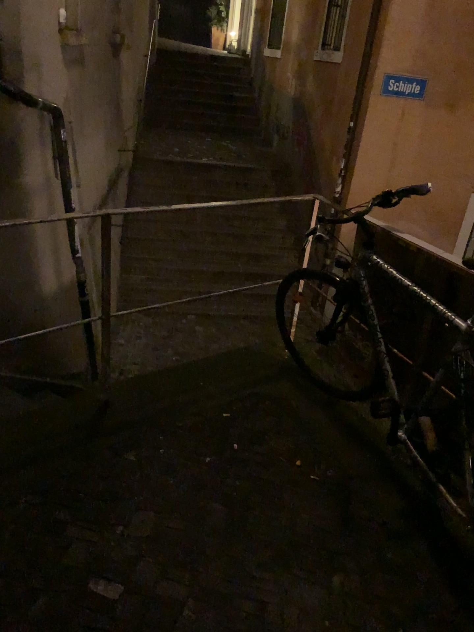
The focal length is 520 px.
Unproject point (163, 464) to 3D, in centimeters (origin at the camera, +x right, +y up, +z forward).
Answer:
(-29, -62, 208)

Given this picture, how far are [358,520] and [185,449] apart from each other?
2.40 feet

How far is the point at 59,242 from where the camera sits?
3.94m

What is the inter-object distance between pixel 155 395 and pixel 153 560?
92cm

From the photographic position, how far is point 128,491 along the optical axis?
1.93 m

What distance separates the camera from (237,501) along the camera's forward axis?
6.35ft

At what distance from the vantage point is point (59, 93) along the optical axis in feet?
12.6

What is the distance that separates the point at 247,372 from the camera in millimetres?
2750

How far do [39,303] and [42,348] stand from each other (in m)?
0.50

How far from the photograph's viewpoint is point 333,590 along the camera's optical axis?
165 centimetres

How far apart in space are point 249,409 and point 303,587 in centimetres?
93

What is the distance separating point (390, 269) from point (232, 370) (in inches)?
39.2

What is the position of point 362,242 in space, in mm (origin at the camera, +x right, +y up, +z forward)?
(564, 299, 2330)

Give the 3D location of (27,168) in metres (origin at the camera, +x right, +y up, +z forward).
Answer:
(-1.34, 0.91, 3.36)

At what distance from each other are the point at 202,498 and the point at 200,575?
316mm

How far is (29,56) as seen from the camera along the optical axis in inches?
125

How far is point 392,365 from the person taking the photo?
228cm

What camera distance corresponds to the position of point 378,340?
2279mm
